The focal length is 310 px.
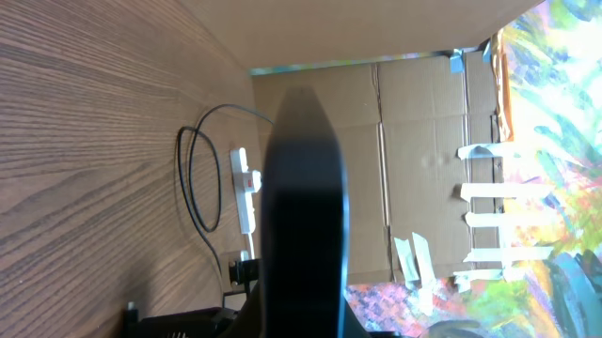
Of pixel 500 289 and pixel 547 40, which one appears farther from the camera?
pixel 500 289

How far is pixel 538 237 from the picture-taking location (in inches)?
44.32

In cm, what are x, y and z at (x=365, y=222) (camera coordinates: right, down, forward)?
(23.7, 19.9, 113.6)

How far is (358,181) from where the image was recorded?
1.118 m

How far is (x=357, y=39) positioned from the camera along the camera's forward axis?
84.4 cm

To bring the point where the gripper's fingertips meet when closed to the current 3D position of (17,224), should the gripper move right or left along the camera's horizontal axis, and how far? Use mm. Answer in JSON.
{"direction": "left", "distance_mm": 183}

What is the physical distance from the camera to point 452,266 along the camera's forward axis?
114.8cm

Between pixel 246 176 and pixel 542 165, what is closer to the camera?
pixel 246 176

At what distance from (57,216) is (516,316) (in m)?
1.479

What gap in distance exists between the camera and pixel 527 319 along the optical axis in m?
1.164

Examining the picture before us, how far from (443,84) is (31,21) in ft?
3.643

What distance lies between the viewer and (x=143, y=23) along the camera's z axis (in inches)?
15.00

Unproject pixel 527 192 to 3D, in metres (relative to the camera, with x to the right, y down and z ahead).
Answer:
(0.825, 0.082, 1.107)

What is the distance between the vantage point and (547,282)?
1.144 metres

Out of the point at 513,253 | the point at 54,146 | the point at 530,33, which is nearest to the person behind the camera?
the point at 54,146

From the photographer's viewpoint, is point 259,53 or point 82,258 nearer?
point 82,258

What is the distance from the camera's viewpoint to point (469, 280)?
1153 mm

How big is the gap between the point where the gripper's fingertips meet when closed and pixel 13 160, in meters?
0.218

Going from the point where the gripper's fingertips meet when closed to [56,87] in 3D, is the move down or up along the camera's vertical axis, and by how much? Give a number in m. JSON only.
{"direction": "up", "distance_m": 0.098}

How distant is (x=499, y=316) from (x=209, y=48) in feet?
4.490

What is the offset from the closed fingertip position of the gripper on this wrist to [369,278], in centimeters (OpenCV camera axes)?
(25.8, 38.2, 106.7)

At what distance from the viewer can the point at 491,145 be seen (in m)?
1.087

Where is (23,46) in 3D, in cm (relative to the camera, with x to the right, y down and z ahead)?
(-19.7, -8.8, 21.5)

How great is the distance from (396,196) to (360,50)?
20.79 inches

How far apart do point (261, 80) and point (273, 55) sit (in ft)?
0.637

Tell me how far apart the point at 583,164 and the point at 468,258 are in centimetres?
53.0

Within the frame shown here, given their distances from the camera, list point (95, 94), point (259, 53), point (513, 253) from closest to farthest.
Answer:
point (95, 94) < point (259, 53) < point (513, 253)
